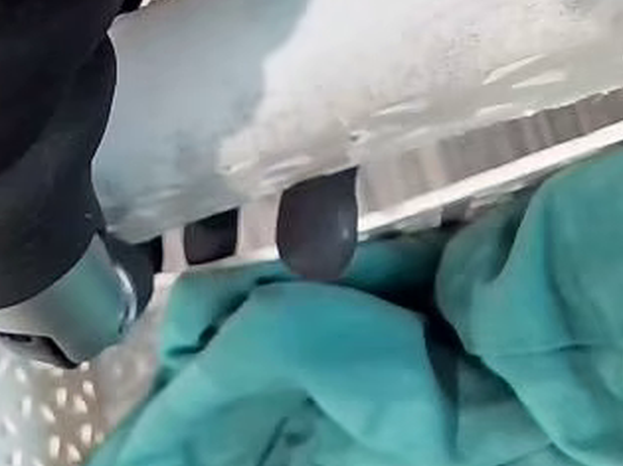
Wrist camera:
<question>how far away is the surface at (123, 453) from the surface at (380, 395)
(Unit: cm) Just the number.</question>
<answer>8.0</answer>
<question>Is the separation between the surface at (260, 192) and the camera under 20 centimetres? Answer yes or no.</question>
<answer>yes</answer>
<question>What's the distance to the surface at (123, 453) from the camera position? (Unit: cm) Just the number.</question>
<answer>17.2</answer>
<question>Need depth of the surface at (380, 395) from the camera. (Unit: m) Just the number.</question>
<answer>0.146</answer>
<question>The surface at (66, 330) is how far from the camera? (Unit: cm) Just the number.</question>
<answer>8.7</answer>
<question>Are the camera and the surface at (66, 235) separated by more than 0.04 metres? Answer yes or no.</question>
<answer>yes</answer>
